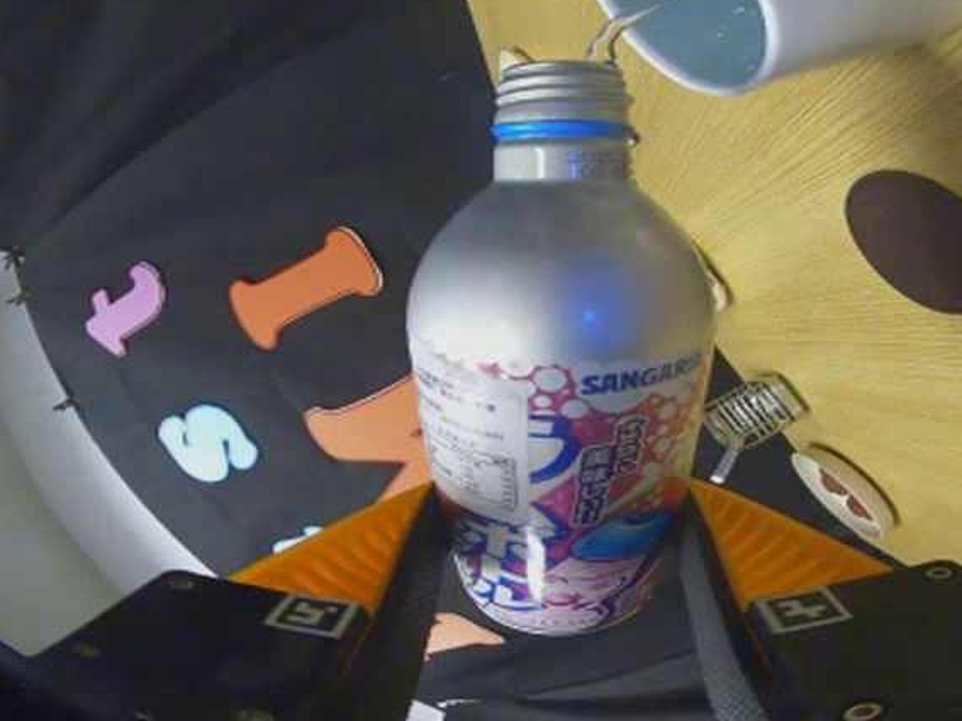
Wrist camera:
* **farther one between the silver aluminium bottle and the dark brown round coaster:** The dark brown round coaster
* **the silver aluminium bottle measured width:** 5.8 centimetres
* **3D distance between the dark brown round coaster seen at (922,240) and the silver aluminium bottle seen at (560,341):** 17.8 centimetres
